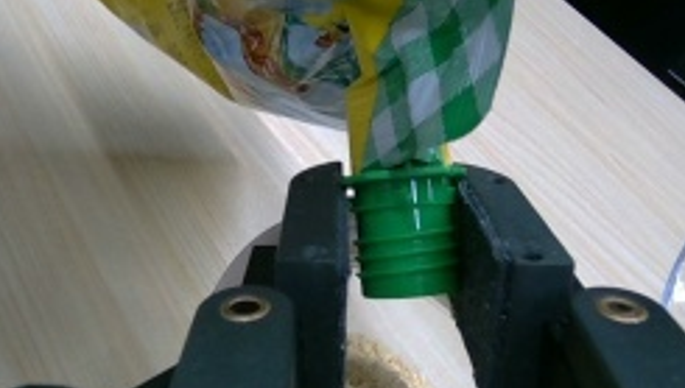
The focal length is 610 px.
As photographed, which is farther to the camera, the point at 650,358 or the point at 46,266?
the point at 46,266

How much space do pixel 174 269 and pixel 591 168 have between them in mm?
271

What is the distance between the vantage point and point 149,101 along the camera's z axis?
0.270 m

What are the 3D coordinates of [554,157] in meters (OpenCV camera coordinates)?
(0.129, -0.022, 0.369)

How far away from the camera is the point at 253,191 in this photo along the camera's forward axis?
259mm

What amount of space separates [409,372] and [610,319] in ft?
0.336

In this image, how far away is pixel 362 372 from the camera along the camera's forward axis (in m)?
0.161

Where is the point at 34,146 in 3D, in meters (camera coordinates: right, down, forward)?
(-0.117, -0.018, 0.231)

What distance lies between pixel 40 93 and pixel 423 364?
0.189m

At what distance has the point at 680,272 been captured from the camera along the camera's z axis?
125 millimetres

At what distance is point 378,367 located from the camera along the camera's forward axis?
0.164 metres

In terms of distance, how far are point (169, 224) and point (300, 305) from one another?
0.538 feet

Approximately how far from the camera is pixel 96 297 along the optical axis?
0.662 feet

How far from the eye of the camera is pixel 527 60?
17.55 inches

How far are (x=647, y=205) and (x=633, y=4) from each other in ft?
5.427

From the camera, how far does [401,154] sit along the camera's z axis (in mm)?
103

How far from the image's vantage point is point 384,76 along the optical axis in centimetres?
9.5

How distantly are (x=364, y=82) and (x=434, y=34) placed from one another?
0.048ft

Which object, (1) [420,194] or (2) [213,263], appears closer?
(1) [420,194]

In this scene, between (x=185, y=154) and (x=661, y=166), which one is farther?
(x=661, y=166)

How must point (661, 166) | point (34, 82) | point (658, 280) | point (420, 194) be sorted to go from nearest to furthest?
1. point (420, 194)
2. point (34, 82)
3. point (658, 280)
4. point (661, 166)

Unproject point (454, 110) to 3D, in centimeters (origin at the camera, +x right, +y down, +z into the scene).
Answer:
(1.8, -1.4, 9.7)

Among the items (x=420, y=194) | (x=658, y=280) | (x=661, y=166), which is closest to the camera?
(x=420, y=194)
